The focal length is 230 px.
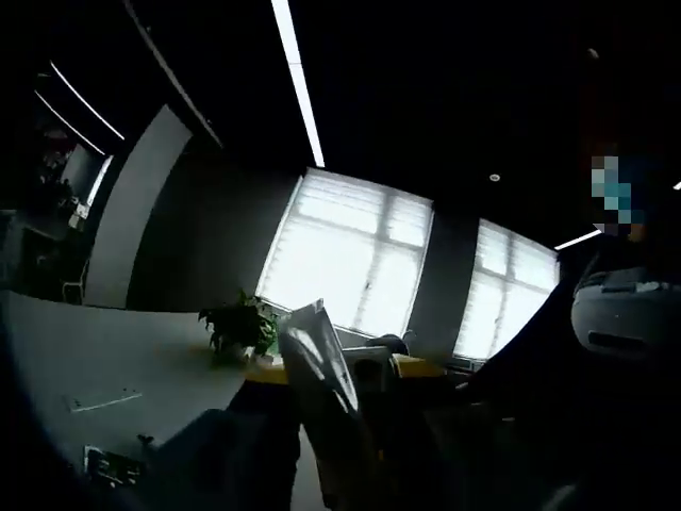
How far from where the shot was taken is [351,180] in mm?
2811

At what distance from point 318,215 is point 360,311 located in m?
1.250

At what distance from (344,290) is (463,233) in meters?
1.628

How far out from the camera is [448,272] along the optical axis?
2421mm

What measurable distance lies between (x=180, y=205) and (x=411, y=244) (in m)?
3.391

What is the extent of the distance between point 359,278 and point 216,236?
6.307 feet

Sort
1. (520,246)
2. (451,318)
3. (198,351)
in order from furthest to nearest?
(520,246) > (451,318) > (198,351)

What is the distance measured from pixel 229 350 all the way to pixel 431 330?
82.14 inches

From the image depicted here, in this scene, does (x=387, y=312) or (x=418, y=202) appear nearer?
(x=387, y=312)

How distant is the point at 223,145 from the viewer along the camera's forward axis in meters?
2.735

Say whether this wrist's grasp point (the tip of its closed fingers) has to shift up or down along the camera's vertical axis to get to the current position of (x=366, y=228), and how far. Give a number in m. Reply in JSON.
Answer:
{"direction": "up", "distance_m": 0.376}

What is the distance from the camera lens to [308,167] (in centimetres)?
286.2

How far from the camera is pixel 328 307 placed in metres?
2.490

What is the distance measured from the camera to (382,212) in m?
2.685

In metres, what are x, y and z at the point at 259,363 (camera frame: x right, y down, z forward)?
(-0.427, 0.537, 0.968)

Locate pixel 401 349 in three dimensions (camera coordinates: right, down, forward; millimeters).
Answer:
(61, 101, 221)

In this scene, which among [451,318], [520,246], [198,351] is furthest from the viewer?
[520,246]

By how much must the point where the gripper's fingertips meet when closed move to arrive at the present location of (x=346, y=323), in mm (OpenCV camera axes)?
(19, 702, 2312)

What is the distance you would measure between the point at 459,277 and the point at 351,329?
1393mm

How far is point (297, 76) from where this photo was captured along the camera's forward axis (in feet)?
3.973

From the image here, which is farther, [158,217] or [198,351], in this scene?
[158,217]

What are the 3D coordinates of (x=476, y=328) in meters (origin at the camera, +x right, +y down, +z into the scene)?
(1.579, 0.873, 2.265)

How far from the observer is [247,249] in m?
2.575

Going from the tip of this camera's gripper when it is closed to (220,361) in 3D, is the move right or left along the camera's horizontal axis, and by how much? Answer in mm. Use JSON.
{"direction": "left", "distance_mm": 572}

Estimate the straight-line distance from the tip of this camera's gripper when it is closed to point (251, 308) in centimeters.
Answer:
100.9

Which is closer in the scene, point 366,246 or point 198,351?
point 198,351

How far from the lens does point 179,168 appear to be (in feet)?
9.681
